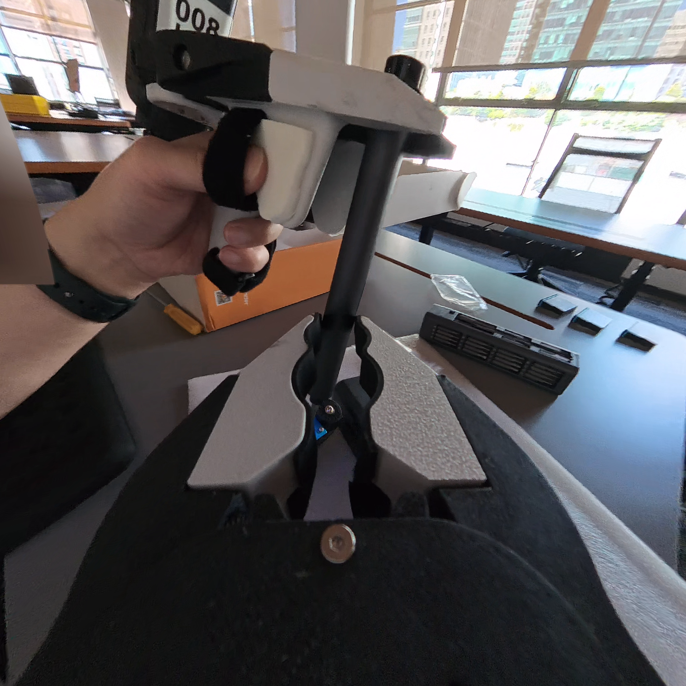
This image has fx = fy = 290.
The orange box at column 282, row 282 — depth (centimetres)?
Depth: 39.1 cm.
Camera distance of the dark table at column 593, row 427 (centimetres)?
28.8 cm.
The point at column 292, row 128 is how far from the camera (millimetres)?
The point at column 292, row 128 sits about 114 mm away.
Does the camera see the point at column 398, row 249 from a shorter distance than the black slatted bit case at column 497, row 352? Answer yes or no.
no
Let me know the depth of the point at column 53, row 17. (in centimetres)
Depth: 443.9 cm.
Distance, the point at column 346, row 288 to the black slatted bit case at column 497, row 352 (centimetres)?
About 27.1 cm, straight-line.
